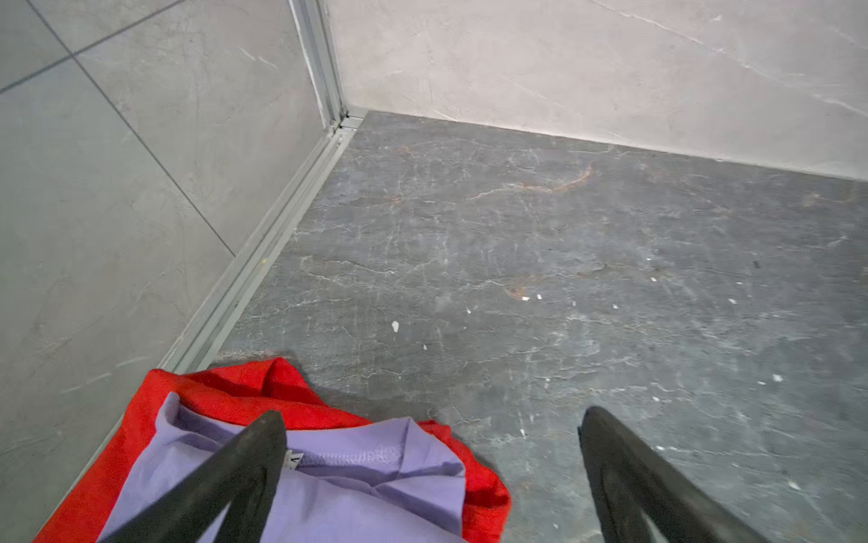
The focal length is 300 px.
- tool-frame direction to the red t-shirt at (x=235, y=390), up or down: down
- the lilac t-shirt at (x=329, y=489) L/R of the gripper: left
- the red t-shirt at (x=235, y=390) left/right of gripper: left
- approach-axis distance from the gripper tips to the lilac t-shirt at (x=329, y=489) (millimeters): 43
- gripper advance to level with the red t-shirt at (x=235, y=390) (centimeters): 11
